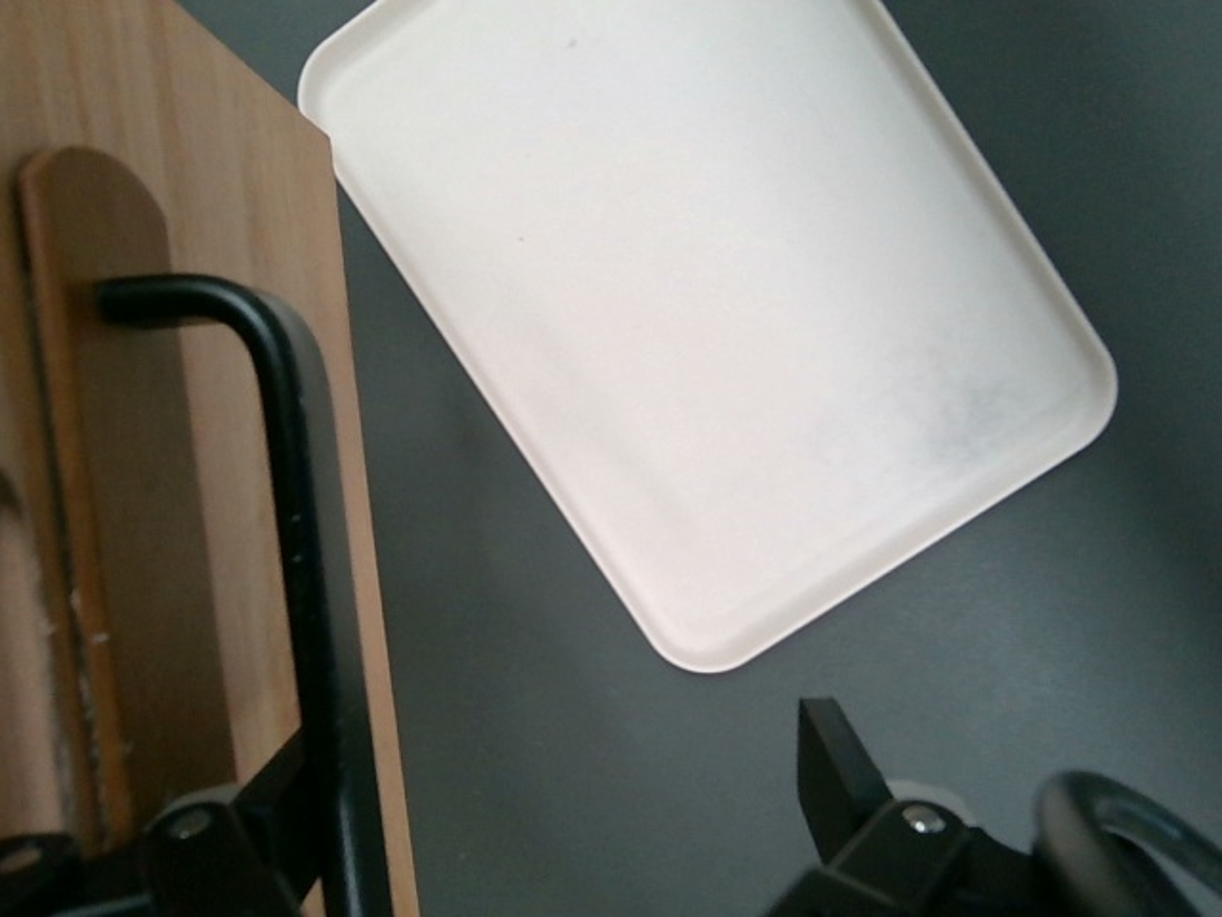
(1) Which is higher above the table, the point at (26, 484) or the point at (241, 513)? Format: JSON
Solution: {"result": "point at (26, 484)"}
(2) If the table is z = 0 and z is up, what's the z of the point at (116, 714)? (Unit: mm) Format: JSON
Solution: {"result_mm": 278}
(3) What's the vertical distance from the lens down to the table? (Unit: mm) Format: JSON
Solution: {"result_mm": 382}
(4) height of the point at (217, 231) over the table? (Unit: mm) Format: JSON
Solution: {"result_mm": 225}
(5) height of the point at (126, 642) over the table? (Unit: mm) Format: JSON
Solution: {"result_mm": 273}
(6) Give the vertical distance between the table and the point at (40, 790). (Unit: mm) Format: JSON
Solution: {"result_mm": 286}
